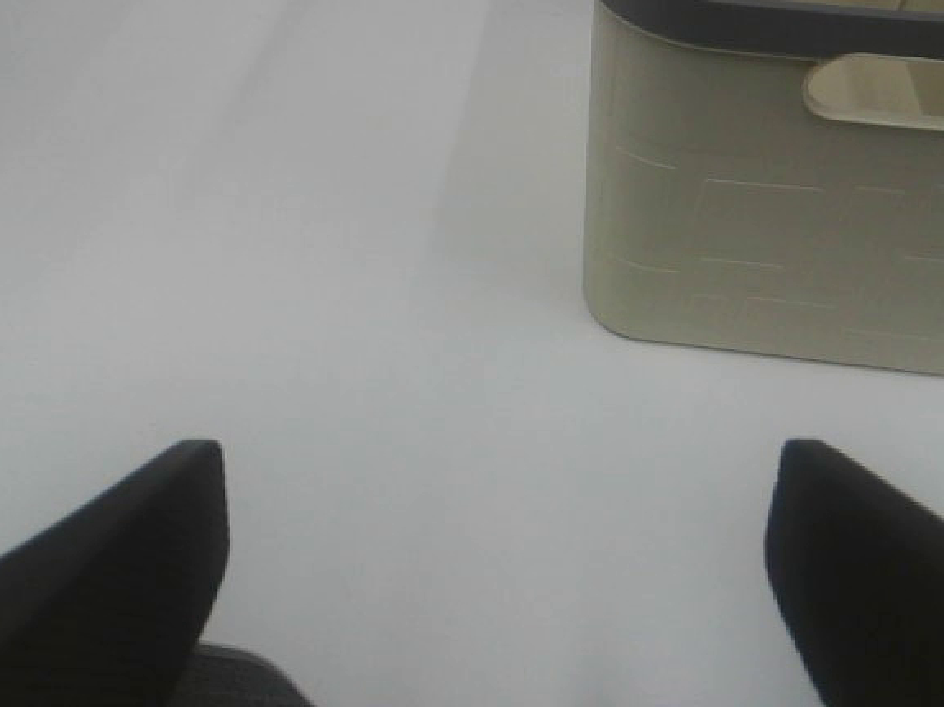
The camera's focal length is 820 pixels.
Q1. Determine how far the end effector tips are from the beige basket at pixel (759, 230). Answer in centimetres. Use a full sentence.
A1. Measured at the fingertips, my distance to the beige basket at pixel (759, 230) is 26.0cm.

